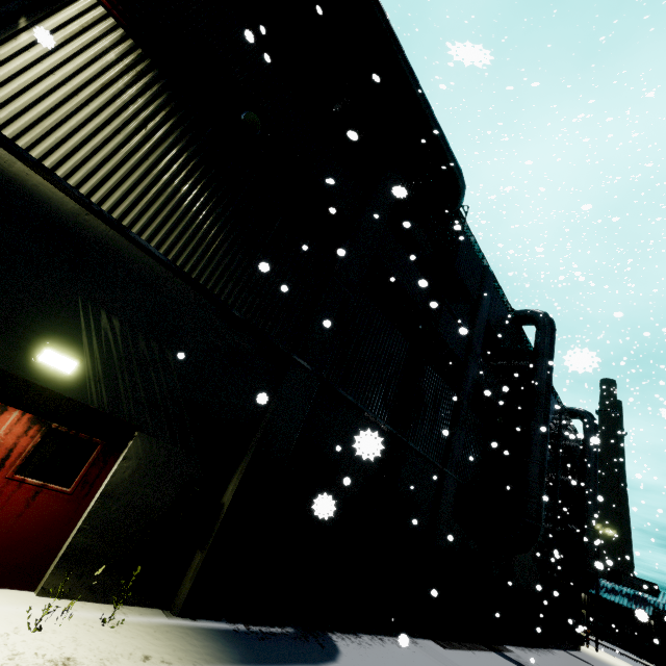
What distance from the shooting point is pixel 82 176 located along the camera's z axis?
5121 mm

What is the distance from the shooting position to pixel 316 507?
179cm

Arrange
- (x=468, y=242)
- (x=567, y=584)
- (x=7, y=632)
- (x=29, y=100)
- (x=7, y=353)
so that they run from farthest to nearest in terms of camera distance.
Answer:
(x=567, y=584)
(x=468, y=242)
(x=29, y=100)
(x=7, y=353)
(x=7, y=632)

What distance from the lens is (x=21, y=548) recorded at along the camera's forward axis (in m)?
4.45

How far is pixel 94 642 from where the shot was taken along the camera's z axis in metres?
4.04

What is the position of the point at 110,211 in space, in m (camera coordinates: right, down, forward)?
(-3.57, -1.95, 5.35)

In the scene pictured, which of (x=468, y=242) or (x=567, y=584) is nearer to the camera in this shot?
(x=468, y=242)

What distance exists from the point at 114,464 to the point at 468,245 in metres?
15.3

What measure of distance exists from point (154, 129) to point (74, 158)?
4.91 ft

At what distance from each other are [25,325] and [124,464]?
8.08 ft

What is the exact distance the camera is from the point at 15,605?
4.11 m

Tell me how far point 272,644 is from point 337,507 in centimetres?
302

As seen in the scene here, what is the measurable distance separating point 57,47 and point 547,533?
29.2 metres

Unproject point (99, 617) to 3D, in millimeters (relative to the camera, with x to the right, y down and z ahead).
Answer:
(-3198, 3896, 4559)

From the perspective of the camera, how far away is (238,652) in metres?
5.13

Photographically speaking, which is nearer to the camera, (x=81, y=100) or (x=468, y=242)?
(x=81, y=100)

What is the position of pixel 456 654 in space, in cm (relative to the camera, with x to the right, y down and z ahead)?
(373, 972, 1009)

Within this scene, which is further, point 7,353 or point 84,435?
point 84,435

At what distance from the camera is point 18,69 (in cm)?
468

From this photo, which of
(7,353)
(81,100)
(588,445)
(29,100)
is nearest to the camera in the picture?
(7,353)

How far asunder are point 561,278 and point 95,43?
1452cm

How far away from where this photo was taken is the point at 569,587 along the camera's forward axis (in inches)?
856

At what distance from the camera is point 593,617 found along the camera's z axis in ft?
183
